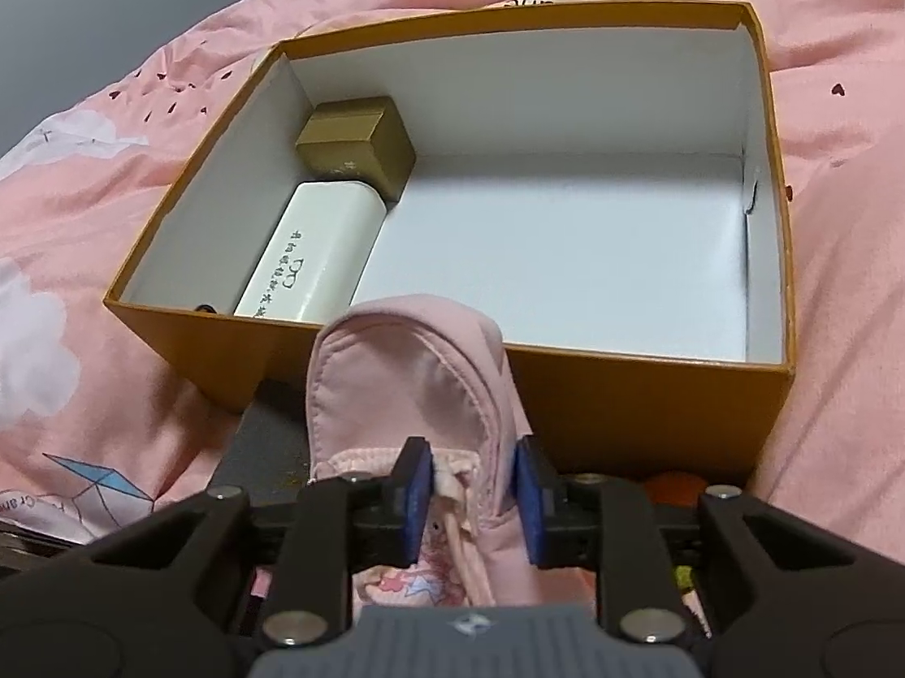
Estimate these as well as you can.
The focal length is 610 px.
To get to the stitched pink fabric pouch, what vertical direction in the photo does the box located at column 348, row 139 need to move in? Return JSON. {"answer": "down"}
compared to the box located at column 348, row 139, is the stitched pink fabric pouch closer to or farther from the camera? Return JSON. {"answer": "closer"}
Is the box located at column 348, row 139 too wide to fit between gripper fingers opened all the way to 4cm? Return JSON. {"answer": true}
